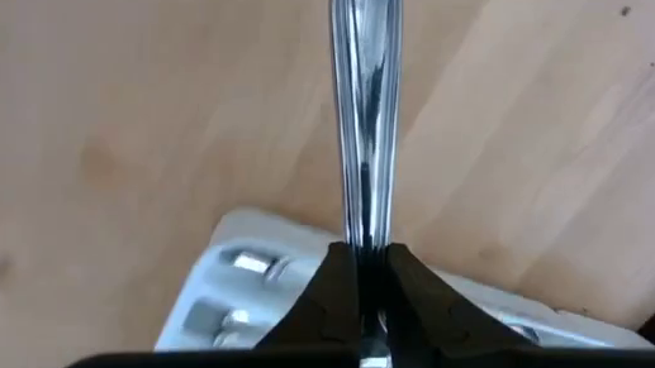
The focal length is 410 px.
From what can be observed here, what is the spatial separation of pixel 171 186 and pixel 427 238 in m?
0.151

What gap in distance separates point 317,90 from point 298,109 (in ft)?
0.041

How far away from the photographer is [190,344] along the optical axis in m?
0.235

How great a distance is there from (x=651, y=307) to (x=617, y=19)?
0.262 meters

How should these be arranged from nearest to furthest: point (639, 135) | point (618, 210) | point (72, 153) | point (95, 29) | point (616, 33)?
point (95, 29), point (72, 153), point (616, 33), point (639, 135), point (618, 210)

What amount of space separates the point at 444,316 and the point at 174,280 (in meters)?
0.196

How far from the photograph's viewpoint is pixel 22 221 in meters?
0.194

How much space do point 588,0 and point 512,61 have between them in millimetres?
43

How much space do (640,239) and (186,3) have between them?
1.080 ft

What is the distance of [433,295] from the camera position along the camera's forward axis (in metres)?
0.077

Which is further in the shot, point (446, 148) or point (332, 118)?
point (446, 148)

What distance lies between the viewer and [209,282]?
216 millimetres

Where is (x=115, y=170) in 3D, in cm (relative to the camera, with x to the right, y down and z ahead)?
(-10.0, -0.7, 19.1)

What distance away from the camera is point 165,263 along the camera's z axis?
22.2 centimetres

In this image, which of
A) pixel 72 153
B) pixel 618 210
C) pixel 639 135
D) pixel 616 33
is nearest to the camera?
pixel 72 153

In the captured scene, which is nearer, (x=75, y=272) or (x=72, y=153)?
(x=72, y=153)

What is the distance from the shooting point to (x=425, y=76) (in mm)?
199

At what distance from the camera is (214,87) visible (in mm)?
181

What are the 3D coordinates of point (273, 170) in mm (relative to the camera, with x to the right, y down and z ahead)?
(-28, -7, 207)

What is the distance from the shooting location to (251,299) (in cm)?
22.0

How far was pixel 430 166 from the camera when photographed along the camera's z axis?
22.5 cm

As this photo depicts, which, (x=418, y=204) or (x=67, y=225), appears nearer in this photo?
(x=67, y=225)

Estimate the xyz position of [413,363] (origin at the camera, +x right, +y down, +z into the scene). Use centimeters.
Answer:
(1.4, 2.9, 6.6)
